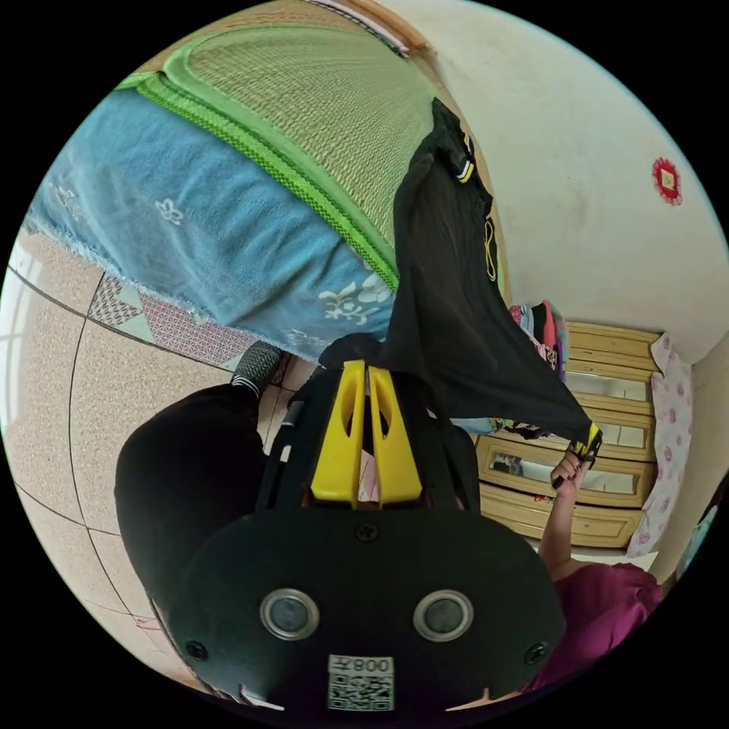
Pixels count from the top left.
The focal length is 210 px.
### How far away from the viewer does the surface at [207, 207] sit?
11.2 centimetres.

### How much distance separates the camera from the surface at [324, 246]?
17.4 centimetres.

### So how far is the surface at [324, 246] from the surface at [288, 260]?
3.9 centimetres.

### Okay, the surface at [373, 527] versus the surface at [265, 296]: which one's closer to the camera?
The surface at [373, 527].

